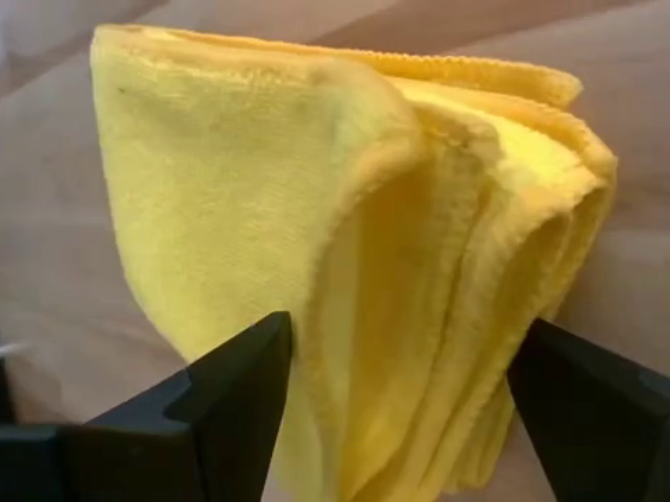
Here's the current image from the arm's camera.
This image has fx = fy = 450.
How far away from the viewer does the yellow towel at column 539, row 209 sit?
A: 0.124m
B: 0.047m
C: 0.076m
D: 0.029m
Answer: C: 0.076m
closer to camera: the point at column 409, row 48 or the point at column 45, row 232?
A: the point at column 409, row 48
B: the point at column 45, row 232
Answer: A: the point at column 409, row 48
What's the distance from my viewpoint to the point at column 370, row 140?
A: 0.042m
B: 0.089m
Answer: B: 0.089m
Please determine how far apart the point at column 45, row 232 and the yellow towel at column 539, row 209 are.
A: 0.333m
B: 0.708m
Answer: A: 0.333m
